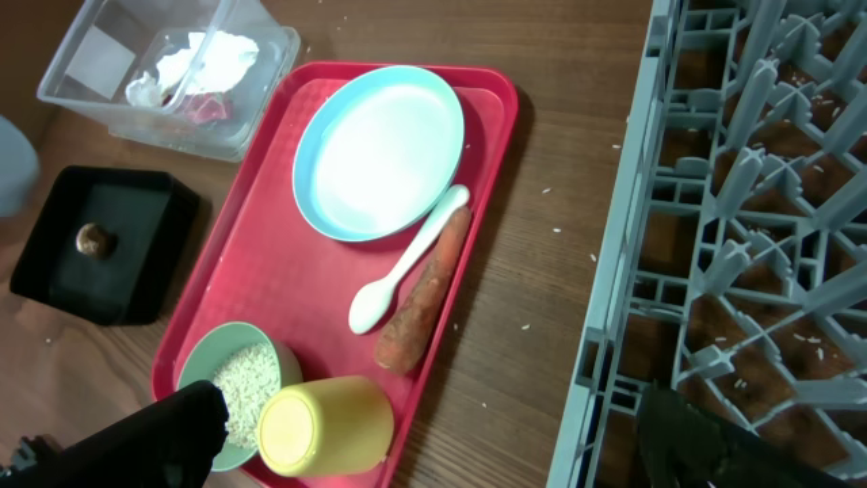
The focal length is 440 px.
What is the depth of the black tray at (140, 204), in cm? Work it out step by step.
True size ~ 20.1 cm
Edges: (77, 315), (132, 169)
Size in pixels = sqrt((132 - 77)**2 + (315 - 169)**2) = 156 px
Distance = focal length * true size / size in pixels = 440 * 20.1 / 156 = 56.7 cm
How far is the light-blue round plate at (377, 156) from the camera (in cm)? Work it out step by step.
True size ~ 18.7 cm
Edges: (310, 223), (448, 85)
Size in pixels = sqrt((448 - 310)**2 + (223 - 85)**2) = 195 px
Distance = focal length * true size / size in pixels = 440 * 18.7 / 195 = 42.2 cm
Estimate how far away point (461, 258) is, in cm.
35.4
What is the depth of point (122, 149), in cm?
64.3
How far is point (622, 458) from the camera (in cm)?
27.9
